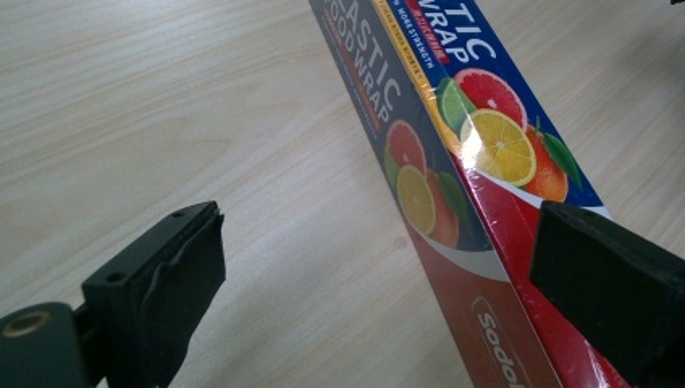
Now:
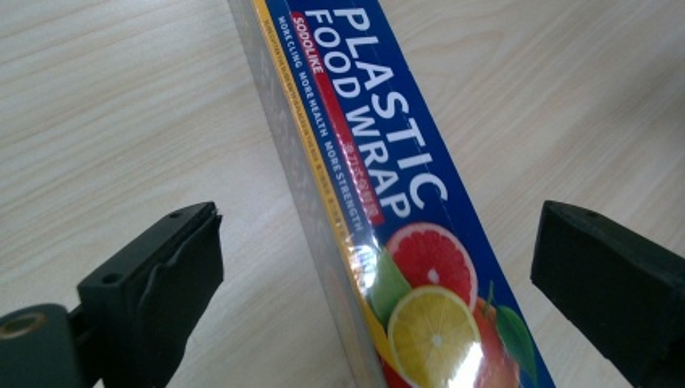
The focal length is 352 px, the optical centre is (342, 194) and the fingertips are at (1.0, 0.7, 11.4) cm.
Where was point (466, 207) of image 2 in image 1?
[513, 70]
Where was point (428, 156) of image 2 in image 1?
[478, 28]
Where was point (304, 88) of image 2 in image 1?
out of view
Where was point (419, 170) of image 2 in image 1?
[471, 36]
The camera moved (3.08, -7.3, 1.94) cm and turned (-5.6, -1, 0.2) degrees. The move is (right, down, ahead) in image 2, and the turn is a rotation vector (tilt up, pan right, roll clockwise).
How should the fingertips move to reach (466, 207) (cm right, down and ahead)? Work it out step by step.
Same point in image 1: (513, 70)
Lens distortion: small
Without the rotation = (513, 70) rotated by (5.6, 1, -0.2) degrees = (527, 28)
Disparity in y = 28 - 207 = -179 px
Pixels from centre = 28 - 194 = -166 px
Depth = (focal length * move down - pixels from centre * move ahead) / disparity = (352 * (-7.3) - (-166) * 1.94) / (-179) = (-2569.6 - (-322.04)) / (-179) = -2247.56 / (-179) = 12.6 cm
Right of the camera = (x - centre x) * depth / focal length = (466 - 342) * 12.6 / 352 = 4.4 cm
Down from the camera = (y - centre y) * depth / focal length = (207 - 194) * 12.6 / 352 = 0.5 cm
From the fingertips = (right, down, depth) - fingertips = (4.4, 0.5, 12.6) - (1.0, 0.7, 11.4) = (3.4, -0.2, 1.2) cm
Would the fingertips close on that exact spot? maybe
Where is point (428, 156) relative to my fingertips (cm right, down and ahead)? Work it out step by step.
Same point in image 1: (478, 28)
Lens distortion: small
Without the rotation = (478, 28) rotated by (5.6, 1, -0.2) degrees = (492, -18)
Disparity in y = -18 - 156 = -174 px
Pixels from centre = -18 - 194 = -212 px
Depth = (focal length * move down - pixels from centre * move ahead) / disparity = (352 * (-7.3) - (-212) * 1.94) / (-174) = (-2569.6 - (-411.28)) / (-174) = -2158.32 / (-174) = 12.4 cm
Right of the camera = (x - centre x) * depth / focal length = (428 - 342) * 12.4 / 352 = 3.0 cm
Down from the camera = (y - centre y) * depth / focal length = (156 - 194) * 12.4 / 352 = -1.3 cm
From the fingertips = (right, down, depth) - fingertips = (3.0, -1.3, 12.4) - (1.0, 0.7, 11.4) = (2.0, -2.0, 1.0) cm
Would the fingertips close on that exact spot? no
